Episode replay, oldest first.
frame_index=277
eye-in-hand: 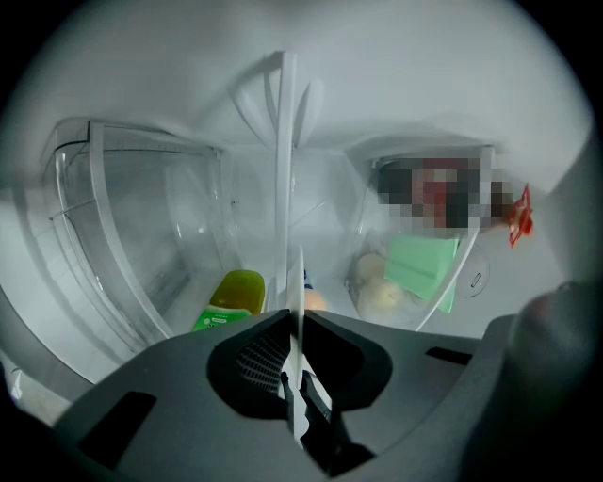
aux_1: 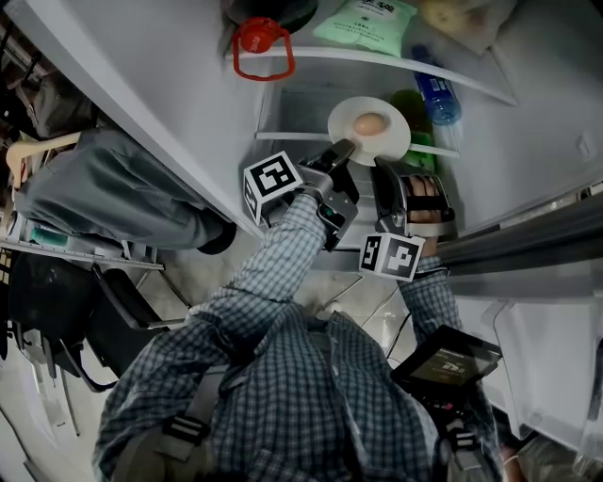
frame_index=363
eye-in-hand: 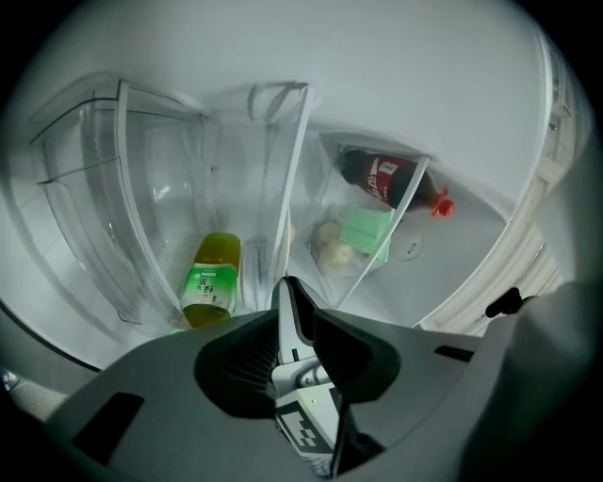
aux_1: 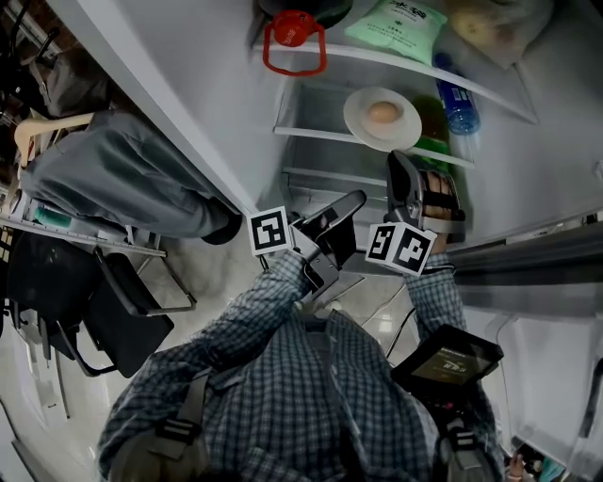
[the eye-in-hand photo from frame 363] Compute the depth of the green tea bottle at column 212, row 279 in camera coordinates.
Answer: roughly 0.248 m
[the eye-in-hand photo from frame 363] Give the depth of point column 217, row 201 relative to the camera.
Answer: roughly 0.372 m
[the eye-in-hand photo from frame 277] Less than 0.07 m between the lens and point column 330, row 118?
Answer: no
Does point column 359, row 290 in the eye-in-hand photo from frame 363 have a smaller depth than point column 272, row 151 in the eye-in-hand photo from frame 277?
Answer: no
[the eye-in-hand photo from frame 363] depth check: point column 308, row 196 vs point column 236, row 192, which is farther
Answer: point column 308, row 196
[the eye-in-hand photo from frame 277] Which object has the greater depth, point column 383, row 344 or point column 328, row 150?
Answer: point column 328, row 150
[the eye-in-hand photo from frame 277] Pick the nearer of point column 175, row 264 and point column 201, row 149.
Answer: point column 201, row 149
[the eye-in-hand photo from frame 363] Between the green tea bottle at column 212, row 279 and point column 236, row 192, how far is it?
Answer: roughly 0.253 m
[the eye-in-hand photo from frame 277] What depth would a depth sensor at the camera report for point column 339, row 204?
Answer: roughly 0.352 m
